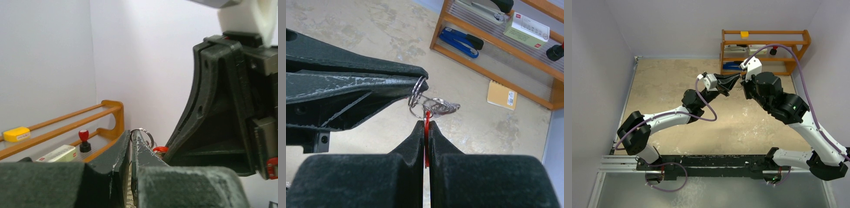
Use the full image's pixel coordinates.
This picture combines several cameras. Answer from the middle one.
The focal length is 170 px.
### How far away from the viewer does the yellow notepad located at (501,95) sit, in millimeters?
Approximately 586 mm.

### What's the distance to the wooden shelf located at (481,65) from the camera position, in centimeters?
Approximately 61.3 cm.

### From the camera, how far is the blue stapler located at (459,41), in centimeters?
Approximately 58.5 cm.

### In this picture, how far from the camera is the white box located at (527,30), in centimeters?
Approximately 44.5 cm.

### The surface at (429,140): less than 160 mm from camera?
Yep.

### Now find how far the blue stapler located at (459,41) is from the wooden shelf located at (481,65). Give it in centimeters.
Approximately 11.6 cm.

